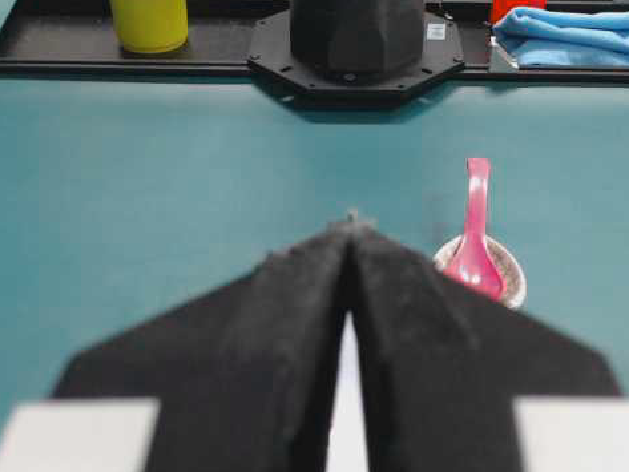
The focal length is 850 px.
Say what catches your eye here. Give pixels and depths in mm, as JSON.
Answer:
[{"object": "spoon", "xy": [476, 239], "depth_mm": 553}, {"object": "blue cloth", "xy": [577, 36], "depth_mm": 848}]

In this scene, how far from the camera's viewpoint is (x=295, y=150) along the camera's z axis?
0.726 metres

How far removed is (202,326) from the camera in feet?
0.256

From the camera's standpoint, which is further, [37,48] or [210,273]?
[37,48]

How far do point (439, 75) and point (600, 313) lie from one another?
32.1cm

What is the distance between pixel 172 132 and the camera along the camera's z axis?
29.49 inches

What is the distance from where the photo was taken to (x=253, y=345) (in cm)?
7.4

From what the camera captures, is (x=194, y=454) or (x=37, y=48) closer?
(x=194, y=454)

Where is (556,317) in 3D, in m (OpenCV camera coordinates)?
(0.162, 0.054, 0.563)

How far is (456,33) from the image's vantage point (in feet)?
2.858

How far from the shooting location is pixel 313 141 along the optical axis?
0.739 metres

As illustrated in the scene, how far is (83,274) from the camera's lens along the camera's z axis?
0.595 m

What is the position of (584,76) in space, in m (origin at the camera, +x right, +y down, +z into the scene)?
(0.267, -0.158, 0.825)

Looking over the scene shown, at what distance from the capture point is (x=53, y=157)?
2.344 ft

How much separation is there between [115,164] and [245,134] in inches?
4.55

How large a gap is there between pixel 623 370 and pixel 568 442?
0.500 metres

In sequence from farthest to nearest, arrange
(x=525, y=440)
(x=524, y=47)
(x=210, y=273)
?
(x=524, y=47) > (x=210, y=273) > (x=525, y=440)

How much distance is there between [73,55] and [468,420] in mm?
859
